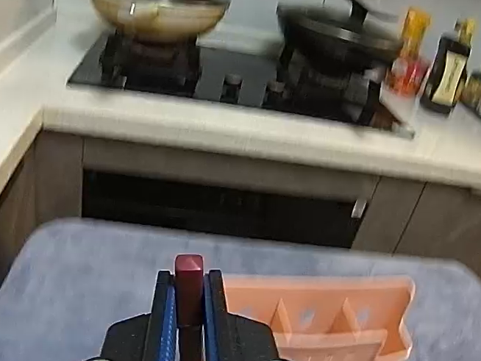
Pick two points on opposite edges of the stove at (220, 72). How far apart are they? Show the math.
Physical size ≈ 71.4 cm
Opposite edges: (88, 51), (381, 98)
Size in the image = √((381 − 88)² + (98 − 51)²) = 297 px
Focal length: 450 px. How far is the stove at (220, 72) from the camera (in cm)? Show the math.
Depth = focal length × physical size / size in the image = 450 × 71.4 / 297 = 108.2 cm
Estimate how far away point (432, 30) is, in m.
1.281
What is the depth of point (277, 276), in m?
0.576
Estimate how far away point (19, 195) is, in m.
0.728
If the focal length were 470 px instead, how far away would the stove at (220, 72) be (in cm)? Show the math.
Depth = focal length × physical size / size in the image = 470 × 71.4 / 297 = 113.0 cm
